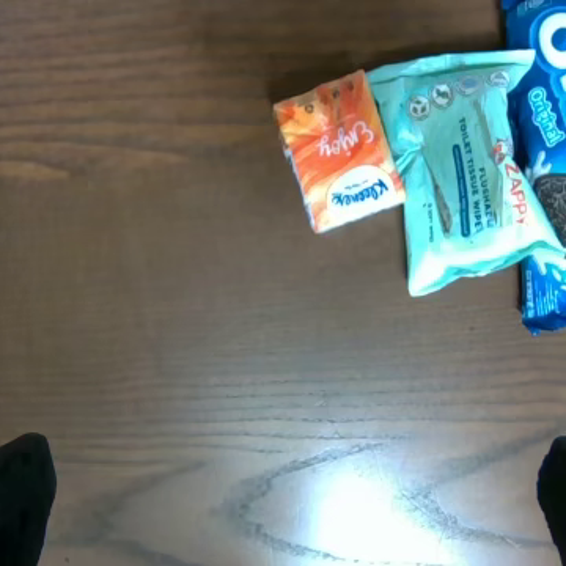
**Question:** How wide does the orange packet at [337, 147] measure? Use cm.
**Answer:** ~5.0 centimeters.

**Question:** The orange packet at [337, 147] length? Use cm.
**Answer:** ~7.3 centimeters.

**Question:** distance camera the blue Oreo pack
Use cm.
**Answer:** ~25.5 centimeters.

